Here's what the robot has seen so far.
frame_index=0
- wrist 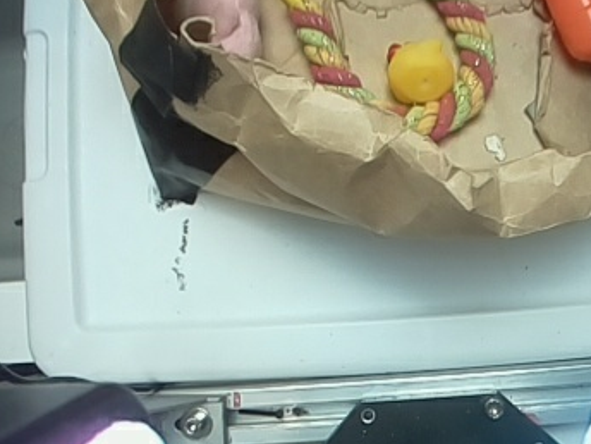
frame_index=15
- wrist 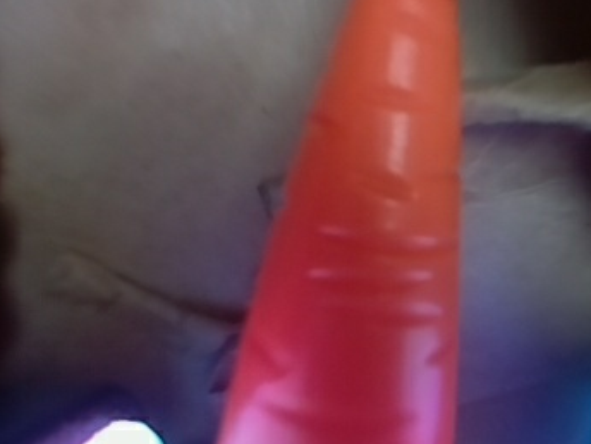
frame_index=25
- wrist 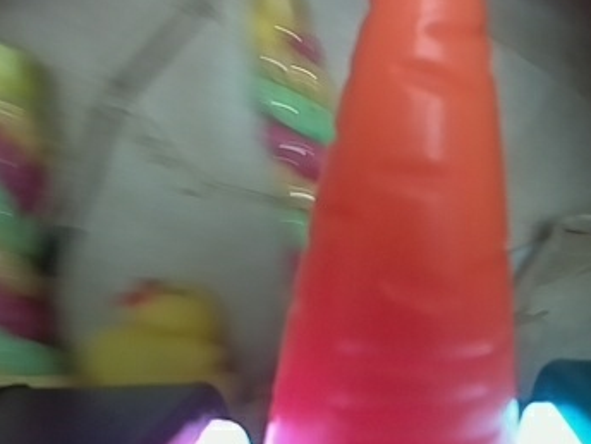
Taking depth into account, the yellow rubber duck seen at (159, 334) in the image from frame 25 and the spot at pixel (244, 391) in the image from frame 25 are 31 mm apart.
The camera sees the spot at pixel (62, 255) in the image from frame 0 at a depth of 310 mm.
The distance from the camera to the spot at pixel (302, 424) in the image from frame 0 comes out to 288 mm.
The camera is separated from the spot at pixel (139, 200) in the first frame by 309 mm.
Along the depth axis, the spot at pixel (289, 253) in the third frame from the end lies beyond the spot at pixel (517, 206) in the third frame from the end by 112 mm.
